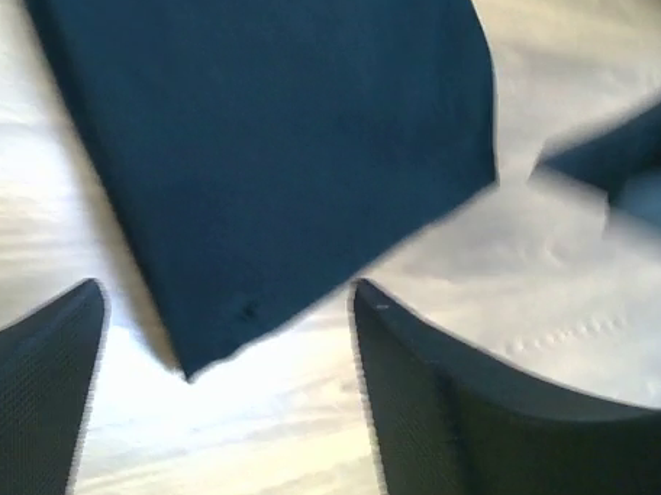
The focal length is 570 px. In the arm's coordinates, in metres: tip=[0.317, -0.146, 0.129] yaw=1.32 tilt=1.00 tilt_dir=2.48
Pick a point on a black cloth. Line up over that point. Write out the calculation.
Black cloth: at (263, 35)
Where the gripper would land: (94, 258)
Offset right in the image ≈ 0.080 m
Offset up in the image ≈ 0.108 m
Image right, in the arm's axes = (cos(yaw), sin(yaw)) = (cos(1.32), sin(1.32)) = (0.248, 0.969)
Image up, in the arm's axes = (-sin(yaw), cos(yaw)) = (-0.969, 0.248)
Move = offset right × image right + offset up × image up = 0.080 × (0.248, 0.969) + 0.108 × (-0.969, 0.248) = (-0.085, 0.104) m
New position = tip + move = (0.317, -0.146) + (-0.085, 0.104) = (0.232, -0.042) m
Distance to move = √((-0.085)² + 0.104²) = 0.134 m
Lined up already (within 0.02 m)? 0.134 ≥ 0.02, so no
